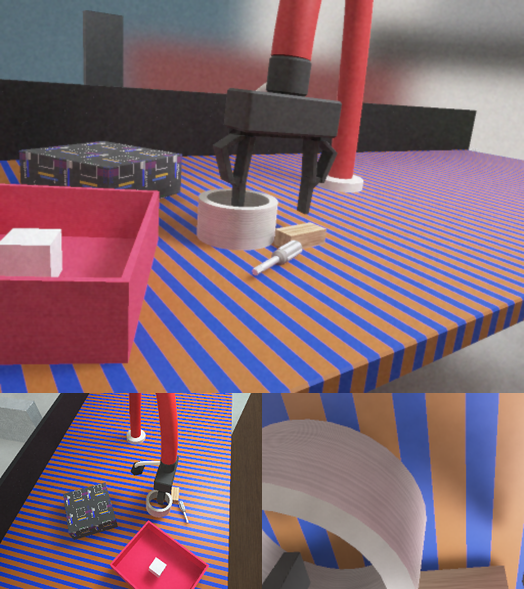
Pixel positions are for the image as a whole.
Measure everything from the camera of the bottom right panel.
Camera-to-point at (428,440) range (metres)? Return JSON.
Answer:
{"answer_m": 0.124}
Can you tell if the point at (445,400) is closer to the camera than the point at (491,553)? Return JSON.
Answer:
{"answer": true}
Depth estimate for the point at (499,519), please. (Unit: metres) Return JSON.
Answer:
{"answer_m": 0.139}
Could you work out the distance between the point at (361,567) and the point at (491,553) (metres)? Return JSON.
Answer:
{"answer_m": 0.071}
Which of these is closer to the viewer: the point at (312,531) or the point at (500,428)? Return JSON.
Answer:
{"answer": "point at (500,428)"}
